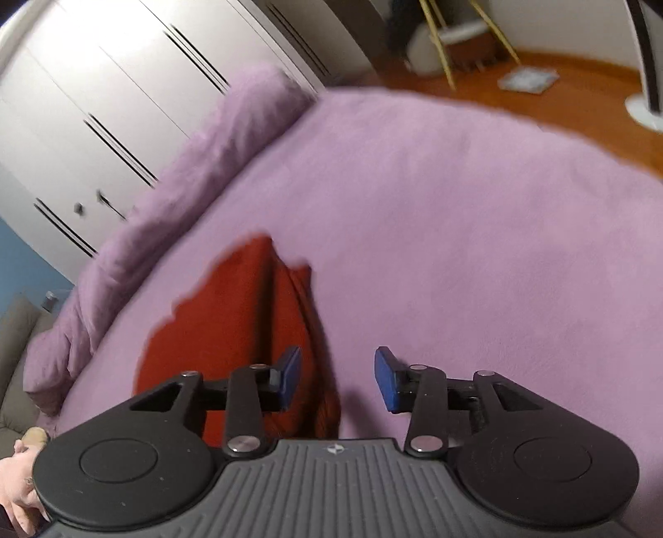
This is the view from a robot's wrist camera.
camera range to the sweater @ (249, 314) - 206mm
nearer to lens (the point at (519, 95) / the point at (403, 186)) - the point at (403, 186)
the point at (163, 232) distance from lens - 716mm
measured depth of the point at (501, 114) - 250mm
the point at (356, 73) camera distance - 2920mm
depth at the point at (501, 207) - 184mm
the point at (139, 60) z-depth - 1284mm
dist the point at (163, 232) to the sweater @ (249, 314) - 660mm
